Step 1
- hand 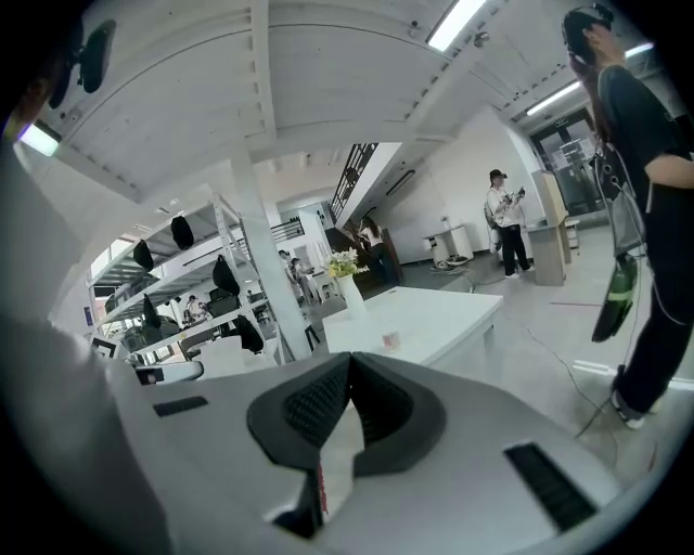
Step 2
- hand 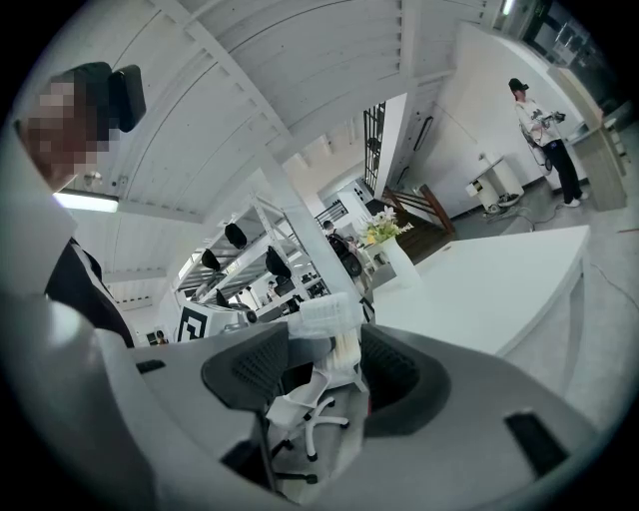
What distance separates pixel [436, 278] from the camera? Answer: ~1.7 feet
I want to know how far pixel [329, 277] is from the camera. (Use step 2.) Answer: ~4.8 feet
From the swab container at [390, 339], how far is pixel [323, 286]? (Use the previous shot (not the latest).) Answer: ~11.7 feet
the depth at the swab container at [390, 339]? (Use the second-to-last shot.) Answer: ~1.4 feet
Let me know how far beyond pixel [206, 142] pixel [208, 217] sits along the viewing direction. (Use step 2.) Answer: ~2.7 feet
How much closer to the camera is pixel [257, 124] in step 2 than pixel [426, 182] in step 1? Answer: 6.8 feet
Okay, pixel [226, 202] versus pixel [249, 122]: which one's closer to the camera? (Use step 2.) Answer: pixel [249, 122]
